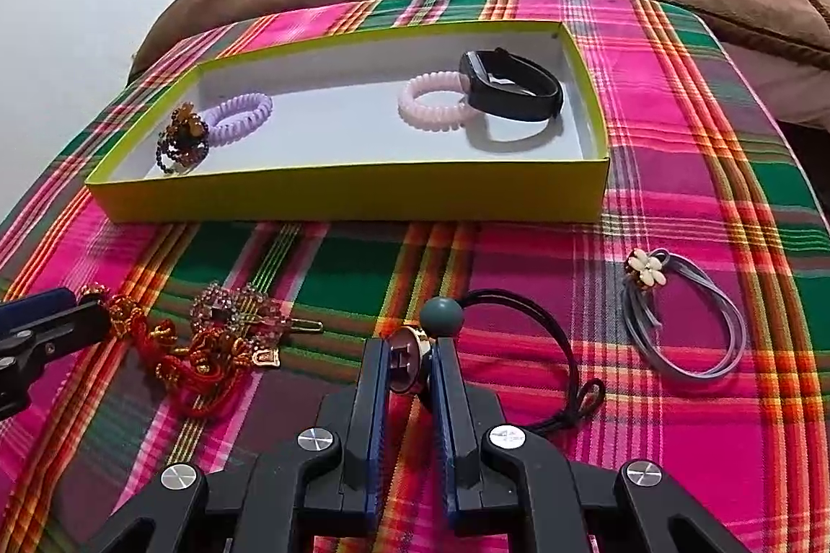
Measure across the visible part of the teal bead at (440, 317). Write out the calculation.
Actual size ≈ 1.3 cm
Endpoints: (419, 317), (464, 317)
Apparent size = 464 - 419 = 45 px
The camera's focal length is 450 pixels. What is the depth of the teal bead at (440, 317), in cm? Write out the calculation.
Depth = focal length × actual size / apparent size = 450 × 1.3 / 45 = 13.0 cm
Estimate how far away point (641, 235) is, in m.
0.165
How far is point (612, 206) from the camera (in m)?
0.178
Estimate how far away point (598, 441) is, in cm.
11.6
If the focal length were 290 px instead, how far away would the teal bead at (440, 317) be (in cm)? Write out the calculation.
Depth = focal length × actual size / apparent size = 290 × 1.3 / 45 = 8.4 cm
